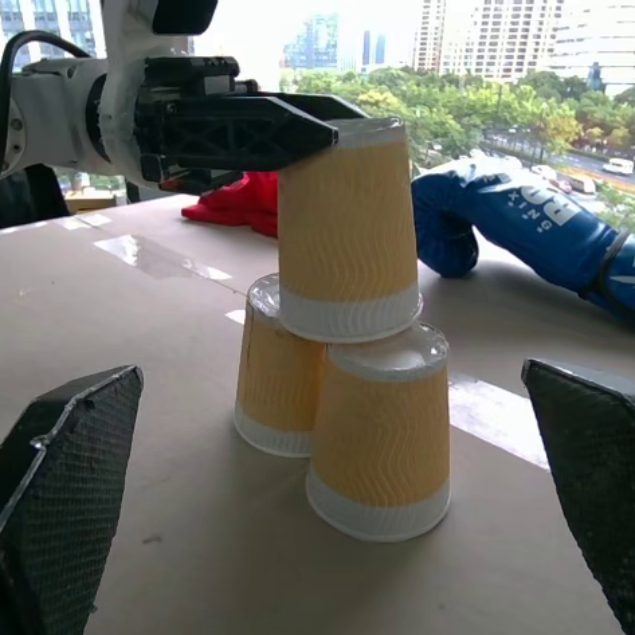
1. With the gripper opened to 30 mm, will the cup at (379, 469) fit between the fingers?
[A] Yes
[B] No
B
